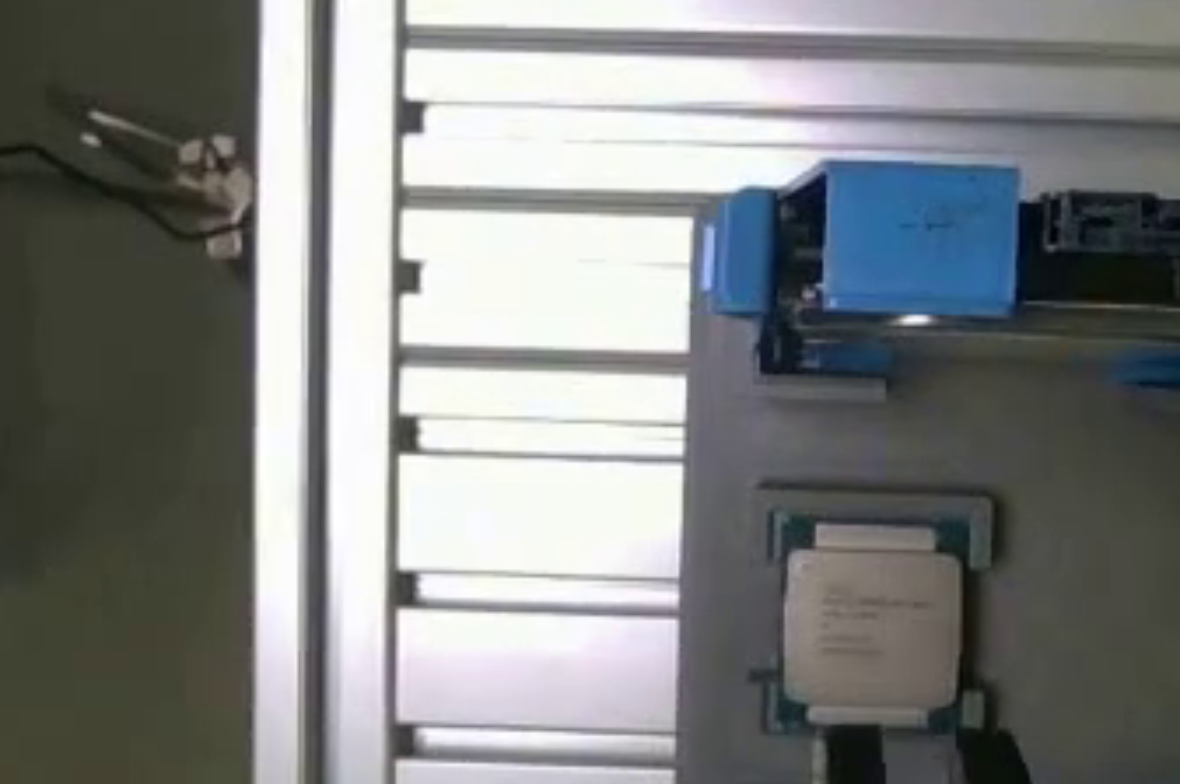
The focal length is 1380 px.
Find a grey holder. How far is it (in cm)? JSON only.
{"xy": [1118, 547], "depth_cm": 34.0}
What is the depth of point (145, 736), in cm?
120.4
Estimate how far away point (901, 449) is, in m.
0.34
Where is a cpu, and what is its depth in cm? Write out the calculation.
Position in the image: (873, 621)
Endpoints: (782, 635), (961, 635)
Size in pixels = 961 − 782 = 179 px
Physical size ≈ 4.3 cm
Distance from the camera = focal length × physical size ÷ size in pixels = 1380 × 4.3 ÷ 179 = 33.2 cm
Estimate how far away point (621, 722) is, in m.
0.35
